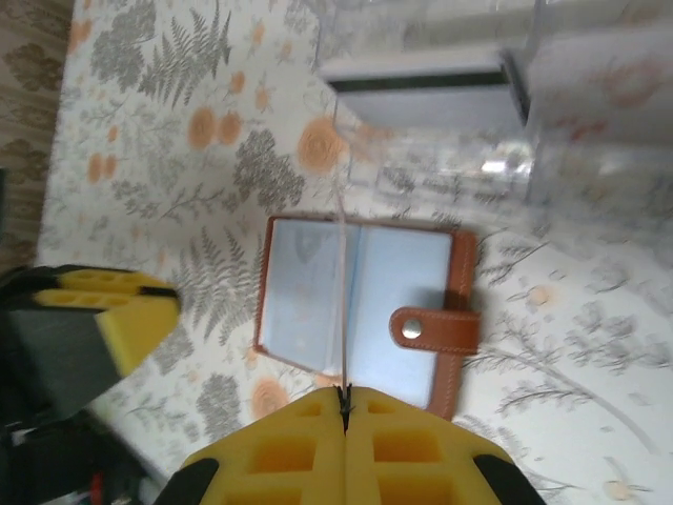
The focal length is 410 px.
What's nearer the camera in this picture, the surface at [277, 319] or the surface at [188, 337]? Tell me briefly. Going with the surface at [277, 319].
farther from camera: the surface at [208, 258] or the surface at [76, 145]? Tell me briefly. The surface at [76, 145], I'd say.
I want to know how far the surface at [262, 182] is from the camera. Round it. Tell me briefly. About 32 centimetres.
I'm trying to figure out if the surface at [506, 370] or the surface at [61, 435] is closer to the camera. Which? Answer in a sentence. I'd say the surface at [506, 370].
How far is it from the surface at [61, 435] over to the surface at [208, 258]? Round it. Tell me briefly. About 27 centimetres.
